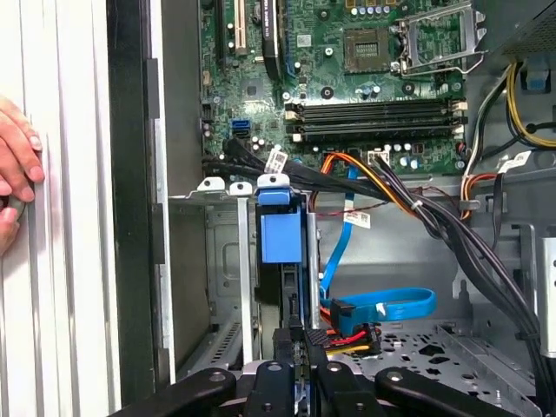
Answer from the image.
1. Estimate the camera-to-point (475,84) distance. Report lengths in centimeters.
approximately 32.3 centimetres
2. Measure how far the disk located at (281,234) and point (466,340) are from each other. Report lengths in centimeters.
approximately 22.9 centimetres
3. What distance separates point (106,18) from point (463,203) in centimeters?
approximately 29.3 centimetres
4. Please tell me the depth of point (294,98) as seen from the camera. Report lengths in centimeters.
approximately 32.7 centimetres
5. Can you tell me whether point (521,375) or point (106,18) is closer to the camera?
point (106,18)
